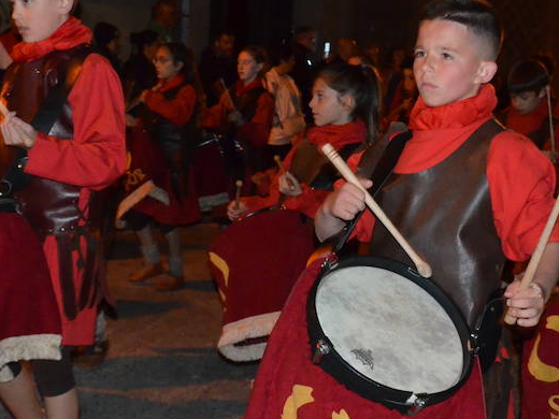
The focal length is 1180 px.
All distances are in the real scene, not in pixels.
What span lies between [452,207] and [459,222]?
1.7 inches

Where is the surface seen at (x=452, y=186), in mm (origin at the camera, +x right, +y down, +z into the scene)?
(444, -57, 3105)

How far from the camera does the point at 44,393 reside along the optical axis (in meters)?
4.02

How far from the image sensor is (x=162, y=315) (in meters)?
7.66

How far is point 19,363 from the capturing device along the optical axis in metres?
4.08

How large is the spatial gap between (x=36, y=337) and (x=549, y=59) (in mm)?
7130

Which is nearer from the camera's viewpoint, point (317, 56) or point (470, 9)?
point (470, 9)

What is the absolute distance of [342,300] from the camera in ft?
10.0

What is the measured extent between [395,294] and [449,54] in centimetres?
67

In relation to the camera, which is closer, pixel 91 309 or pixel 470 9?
pixel 470 9

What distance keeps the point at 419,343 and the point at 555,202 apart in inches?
18.8

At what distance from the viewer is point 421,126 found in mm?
3210

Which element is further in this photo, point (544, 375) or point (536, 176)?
point (544, 375)

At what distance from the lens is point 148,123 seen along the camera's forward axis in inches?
345

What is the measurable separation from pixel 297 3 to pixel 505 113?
10.0 m

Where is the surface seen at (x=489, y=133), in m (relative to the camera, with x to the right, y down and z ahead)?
(0.55, -0.19, 3.15)

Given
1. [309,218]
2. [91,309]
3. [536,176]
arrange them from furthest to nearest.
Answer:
[309,218], [91,309], [536,176]

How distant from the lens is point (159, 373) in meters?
6.29

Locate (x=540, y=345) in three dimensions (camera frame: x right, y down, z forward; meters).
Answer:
(0.95, 0.50, 4.36)

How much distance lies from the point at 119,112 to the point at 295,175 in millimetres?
1846

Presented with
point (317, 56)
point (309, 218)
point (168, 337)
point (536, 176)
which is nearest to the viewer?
point (536, 176)

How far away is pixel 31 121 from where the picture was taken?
12.6 ft

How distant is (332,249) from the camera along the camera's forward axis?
3.32 meters
